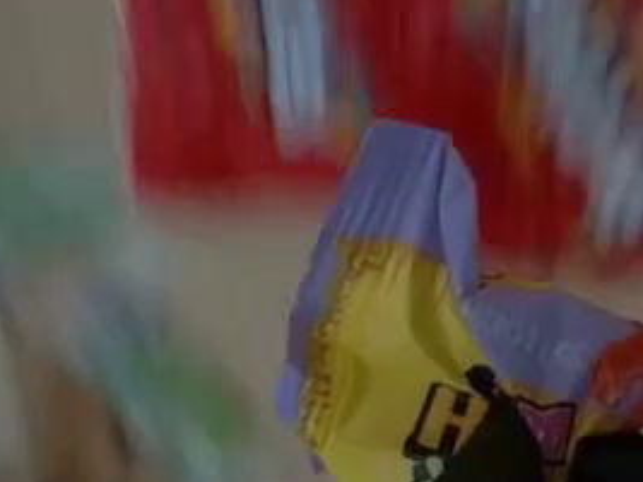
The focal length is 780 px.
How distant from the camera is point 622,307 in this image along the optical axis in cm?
15.3

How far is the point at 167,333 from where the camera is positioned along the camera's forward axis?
18.7 centimetres

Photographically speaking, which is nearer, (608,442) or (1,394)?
(608,442)

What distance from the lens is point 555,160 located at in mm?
135

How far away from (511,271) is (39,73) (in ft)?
0.327

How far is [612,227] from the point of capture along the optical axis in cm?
13.8

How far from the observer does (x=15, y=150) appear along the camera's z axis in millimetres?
175

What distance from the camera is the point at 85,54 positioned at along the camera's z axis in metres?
0.161

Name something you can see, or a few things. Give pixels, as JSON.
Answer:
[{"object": "yellow packet", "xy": [403, 341]}]

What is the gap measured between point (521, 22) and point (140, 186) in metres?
0.081

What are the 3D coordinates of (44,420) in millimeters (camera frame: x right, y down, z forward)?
(-69, 46, 209)

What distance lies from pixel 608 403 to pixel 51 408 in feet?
0.513

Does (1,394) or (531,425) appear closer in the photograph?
(531,425)

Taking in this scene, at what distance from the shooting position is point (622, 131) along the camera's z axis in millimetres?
131

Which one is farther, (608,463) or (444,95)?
(444,95)

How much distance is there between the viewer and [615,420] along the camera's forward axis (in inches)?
3.41

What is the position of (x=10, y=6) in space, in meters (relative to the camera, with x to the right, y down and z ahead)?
(-0.057, -0.043, 0.161)
